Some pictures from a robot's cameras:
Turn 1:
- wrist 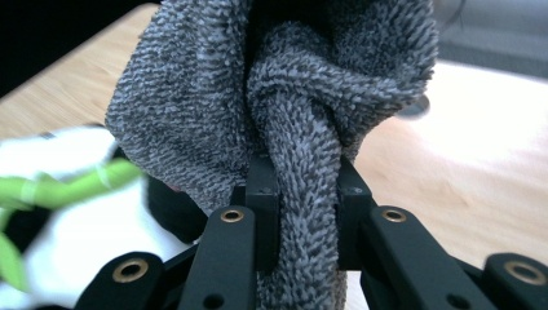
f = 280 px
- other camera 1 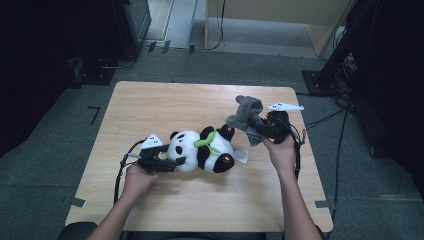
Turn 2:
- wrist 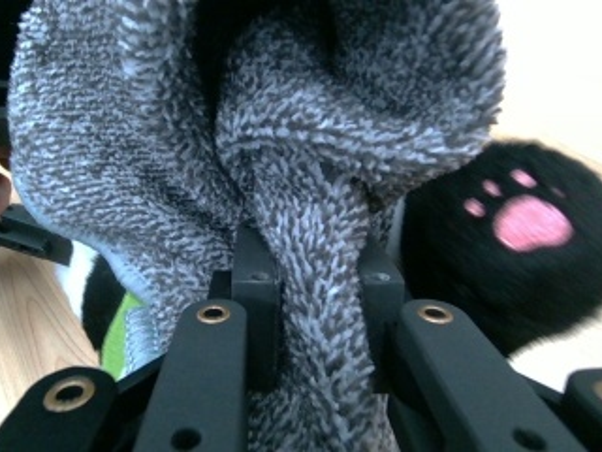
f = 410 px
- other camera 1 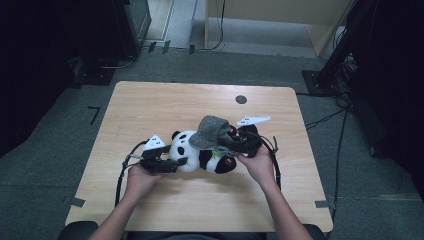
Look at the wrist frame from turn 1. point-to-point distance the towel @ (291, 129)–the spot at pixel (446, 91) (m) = 0.307
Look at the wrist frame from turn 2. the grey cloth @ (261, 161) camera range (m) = 0.080
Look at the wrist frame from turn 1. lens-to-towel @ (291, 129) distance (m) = 0.081
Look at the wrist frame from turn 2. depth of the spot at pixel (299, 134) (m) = 0.075
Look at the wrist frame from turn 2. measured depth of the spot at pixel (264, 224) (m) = 0.085
